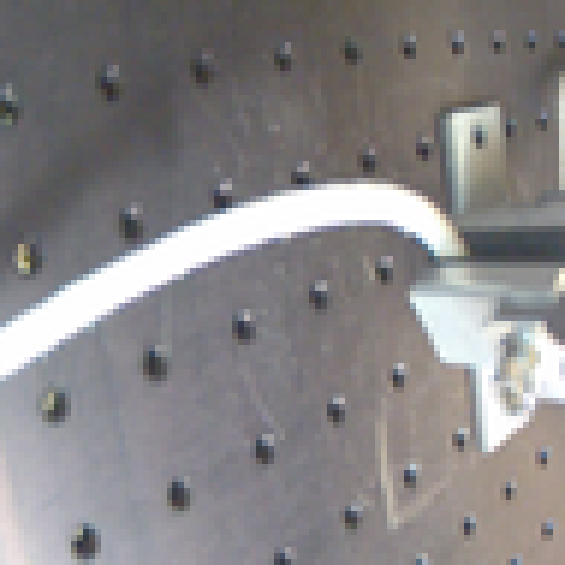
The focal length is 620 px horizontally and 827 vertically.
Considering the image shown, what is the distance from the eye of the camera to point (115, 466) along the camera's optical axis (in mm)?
134

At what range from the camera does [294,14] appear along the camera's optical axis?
0.537ft

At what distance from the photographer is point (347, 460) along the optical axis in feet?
0.56

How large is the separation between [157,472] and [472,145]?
12.9 cm

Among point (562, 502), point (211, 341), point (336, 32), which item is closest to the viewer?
point (211, 341)

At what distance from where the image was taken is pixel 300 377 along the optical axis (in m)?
0.16

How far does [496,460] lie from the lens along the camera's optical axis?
210mm

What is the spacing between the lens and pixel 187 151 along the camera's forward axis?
146 mm

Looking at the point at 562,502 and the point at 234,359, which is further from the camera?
the point at 562,502

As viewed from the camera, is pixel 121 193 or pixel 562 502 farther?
pixel 562 502

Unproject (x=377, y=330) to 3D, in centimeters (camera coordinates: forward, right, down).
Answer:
(17.8, 2.7, 1.0)

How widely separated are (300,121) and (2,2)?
3.11 inches

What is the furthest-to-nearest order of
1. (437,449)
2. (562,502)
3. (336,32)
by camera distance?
(562,502), (437,449), (336,32)

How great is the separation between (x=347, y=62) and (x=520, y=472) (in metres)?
0.13

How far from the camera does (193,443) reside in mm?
145

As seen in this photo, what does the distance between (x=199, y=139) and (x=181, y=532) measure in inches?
2.77

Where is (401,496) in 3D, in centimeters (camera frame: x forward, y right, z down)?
(18.3, 3.6, 4.9)

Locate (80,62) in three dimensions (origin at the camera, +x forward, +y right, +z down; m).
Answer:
(0.131, -0.045, -0.036)

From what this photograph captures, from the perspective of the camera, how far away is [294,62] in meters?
0.16

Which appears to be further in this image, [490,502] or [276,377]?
[490,502]

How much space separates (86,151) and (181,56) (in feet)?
0.10

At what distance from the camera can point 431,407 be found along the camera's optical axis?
0.625 feet

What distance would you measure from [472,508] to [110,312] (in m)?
0.13
